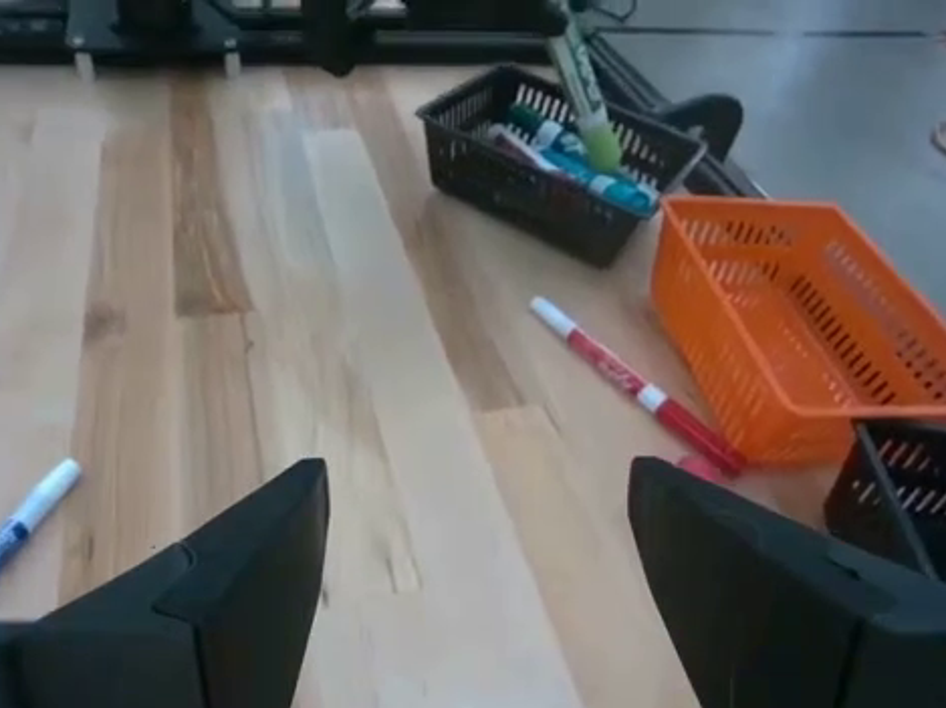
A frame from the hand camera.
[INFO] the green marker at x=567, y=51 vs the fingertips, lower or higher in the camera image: higher
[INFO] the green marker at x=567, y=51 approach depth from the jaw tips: 28 cm
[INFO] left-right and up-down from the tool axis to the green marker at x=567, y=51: right: 7 cm / up: 9 cm
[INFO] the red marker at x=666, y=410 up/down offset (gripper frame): down: 8 cm
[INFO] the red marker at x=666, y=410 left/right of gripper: right
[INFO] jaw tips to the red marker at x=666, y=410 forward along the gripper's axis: 19 cm
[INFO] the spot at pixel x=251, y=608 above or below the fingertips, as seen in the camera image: below
